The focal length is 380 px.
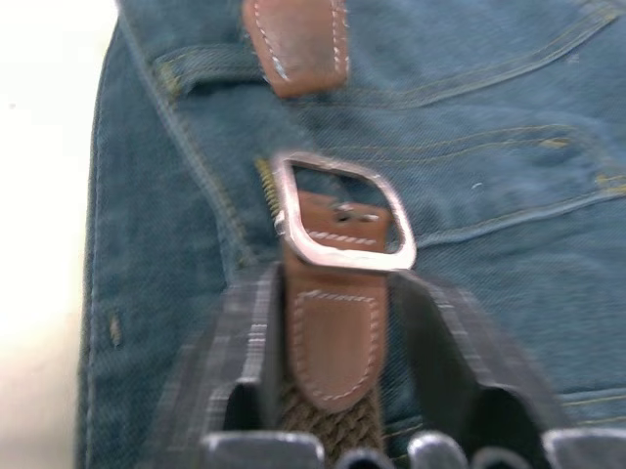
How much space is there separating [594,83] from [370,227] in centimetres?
16.7

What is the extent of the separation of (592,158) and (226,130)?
0.153 m

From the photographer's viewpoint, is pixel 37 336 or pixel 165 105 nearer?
pixel 37 336

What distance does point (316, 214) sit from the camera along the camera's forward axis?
0.326 feet

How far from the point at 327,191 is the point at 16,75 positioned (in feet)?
0.389

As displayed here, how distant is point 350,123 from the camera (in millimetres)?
144

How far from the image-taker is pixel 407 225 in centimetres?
12.2

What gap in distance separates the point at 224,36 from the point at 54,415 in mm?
127

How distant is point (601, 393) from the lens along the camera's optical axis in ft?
0.382

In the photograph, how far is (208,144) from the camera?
0.121 meters

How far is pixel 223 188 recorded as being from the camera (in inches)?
4.56

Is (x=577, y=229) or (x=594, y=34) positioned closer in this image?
(x=577, y=229)

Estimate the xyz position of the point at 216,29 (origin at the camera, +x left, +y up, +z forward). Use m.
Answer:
(0.035, 0.073, 0.138)

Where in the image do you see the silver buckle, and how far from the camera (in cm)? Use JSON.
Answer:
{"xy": [341, 215], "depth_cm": 10.2}

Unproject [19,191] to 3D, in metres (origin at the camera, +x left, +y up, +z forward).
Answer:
(0.090, 0.013, 0.117)

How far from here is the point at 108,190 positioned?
0.390 feet

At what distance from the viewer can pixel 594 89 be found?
0.187 metres

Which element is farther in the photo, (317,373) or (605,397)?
(605,397)
